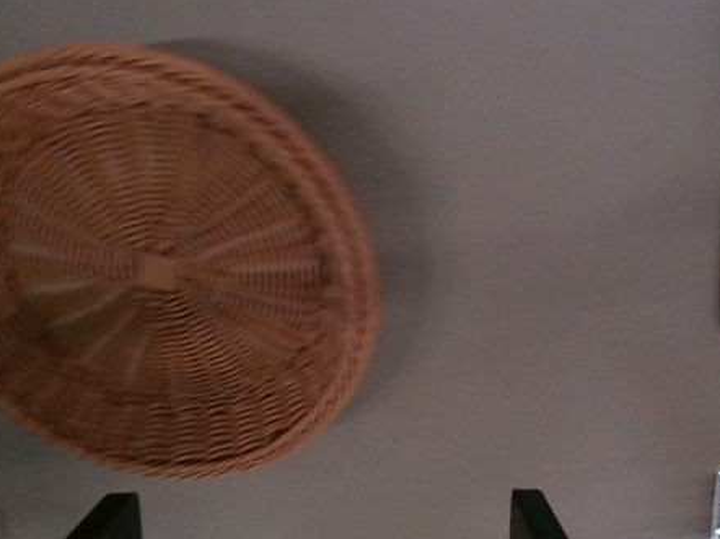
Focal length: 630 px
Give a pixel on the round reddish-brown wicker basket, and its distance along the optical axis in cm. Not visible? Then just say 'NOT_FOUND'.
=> (x=137, y=254), 43 centimetres
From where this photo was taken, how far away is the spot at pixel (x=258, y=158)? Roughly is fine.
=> around 40 centimetres
